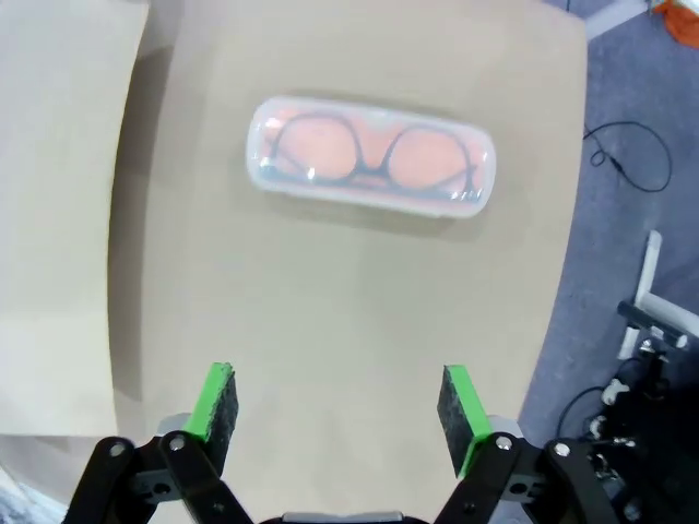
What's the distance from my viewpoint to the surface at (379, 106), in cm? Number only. 25.5
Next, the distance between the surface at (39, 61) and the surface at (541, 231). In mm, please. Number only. 383
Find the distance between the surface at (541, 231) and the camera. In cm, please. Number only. 27.5
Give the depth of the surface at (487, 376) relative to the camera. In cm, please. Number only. 30.3
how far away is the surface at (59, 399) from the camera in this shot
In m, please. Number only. 0.245
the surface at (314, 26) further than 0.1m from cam Yes
